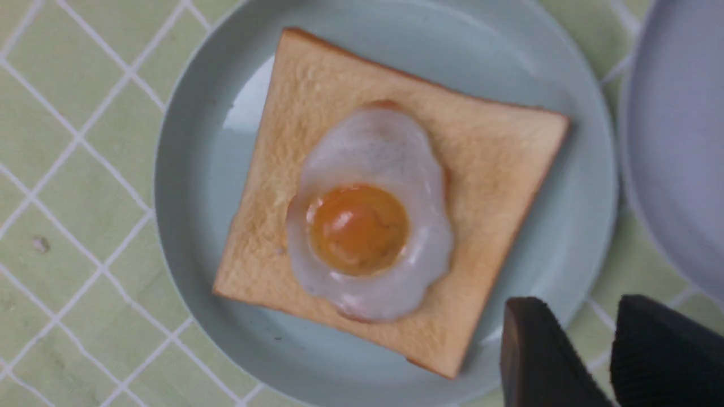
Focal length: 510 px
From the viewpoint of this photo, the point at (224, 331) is 0.227 m away.
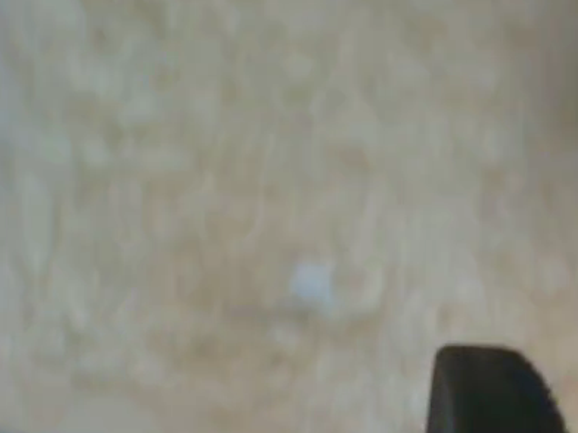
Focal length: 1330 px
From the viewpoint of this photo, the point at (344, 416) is 0.153 m away.
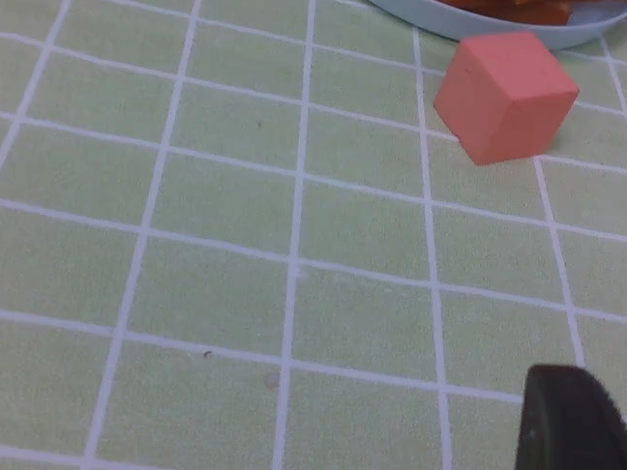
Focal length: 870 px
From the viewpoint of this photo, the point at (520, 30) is 0.367 m away.
